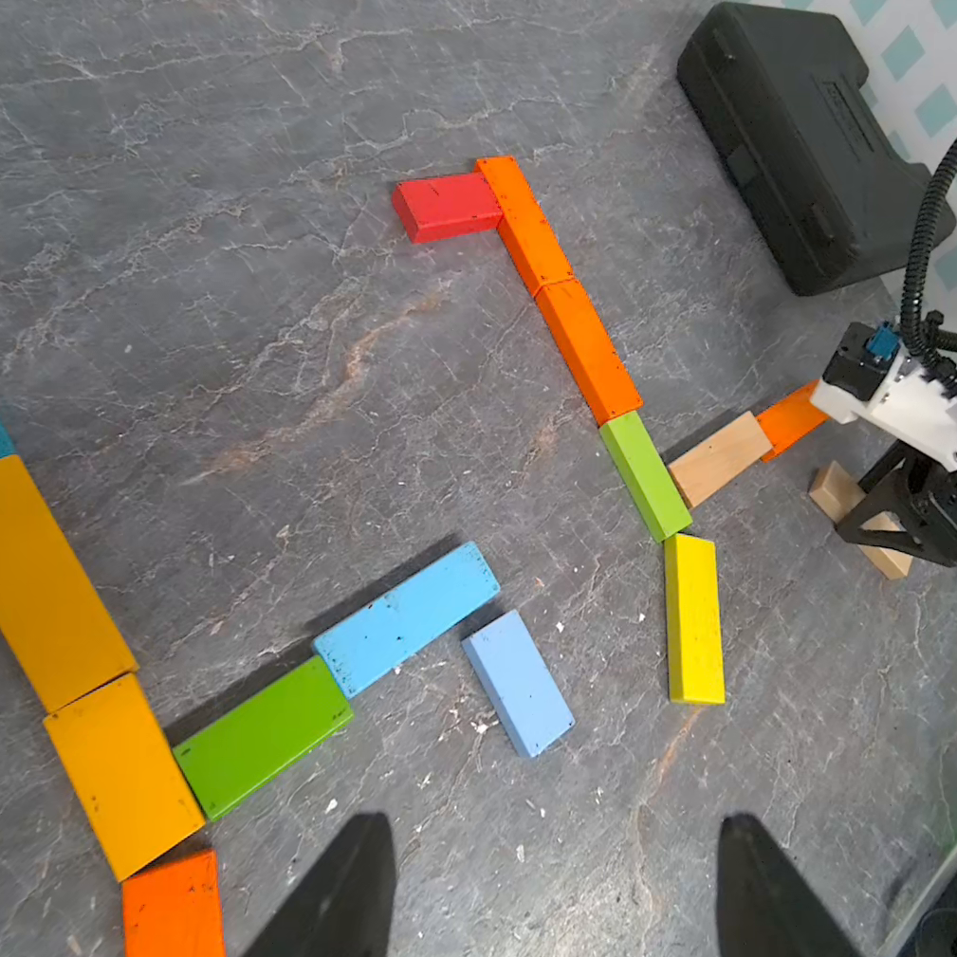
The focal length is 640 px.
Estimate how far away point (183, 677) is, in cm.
25.6
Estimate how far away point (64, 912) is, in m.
0.219
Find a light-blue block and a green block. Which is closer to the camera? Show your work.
Light-blue block: at (375, 640), depth ≈ 28.0 cm
Green block: at (286, 719), depth ≈ 25.4 cm
Depths: 25.4 < 28.0
Closer: green block
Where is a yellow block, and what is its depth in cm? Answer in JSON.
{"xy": [14, 549], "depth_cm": 23.4}
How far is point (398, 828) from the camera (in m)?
0.273
